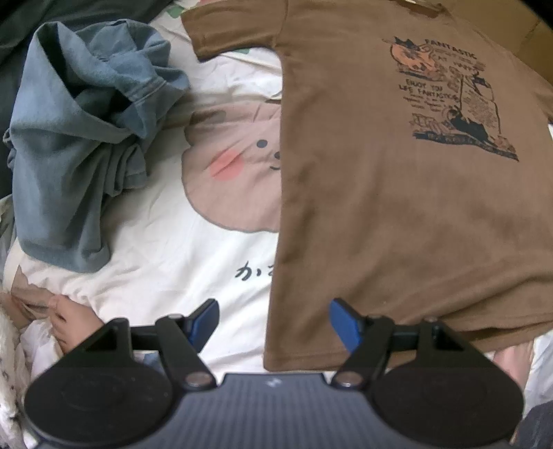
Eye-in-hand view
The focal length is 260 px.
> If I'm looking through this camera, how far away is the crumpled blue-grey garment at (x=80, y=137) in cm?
~18.4 cm
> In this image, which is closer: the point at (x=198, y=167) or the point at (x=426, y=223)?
The point at (x=426, y=223)
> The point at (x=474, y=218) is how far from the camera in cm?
~20.8 cm
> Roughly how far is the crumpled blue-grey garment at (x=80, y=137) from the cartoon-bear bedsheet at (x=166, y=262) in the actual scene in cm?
~16.1 cm
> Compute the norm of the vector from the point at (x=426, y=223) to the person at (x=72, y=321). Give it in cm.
~41.7 cm
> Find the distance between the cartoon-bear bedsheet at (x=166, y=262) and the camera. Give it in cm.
~25.5 cm
